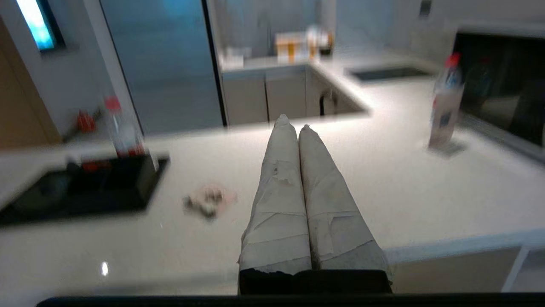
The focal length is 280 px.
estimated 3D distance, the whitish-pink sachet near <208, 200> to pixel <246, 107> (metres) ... 1.6
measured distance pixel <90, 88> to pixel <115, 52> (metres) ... 2.4
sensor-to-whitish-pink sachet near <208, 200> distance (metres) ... 0.6
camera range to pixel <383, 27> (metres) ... 2.0
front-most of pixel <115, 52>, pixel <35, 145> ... pixel <115, 52>
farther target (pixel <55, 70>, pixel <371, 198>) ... pixel <55, 70>
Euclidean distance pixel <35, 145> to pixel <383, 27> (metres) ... 3.2
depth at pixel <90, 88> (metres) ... 3.8
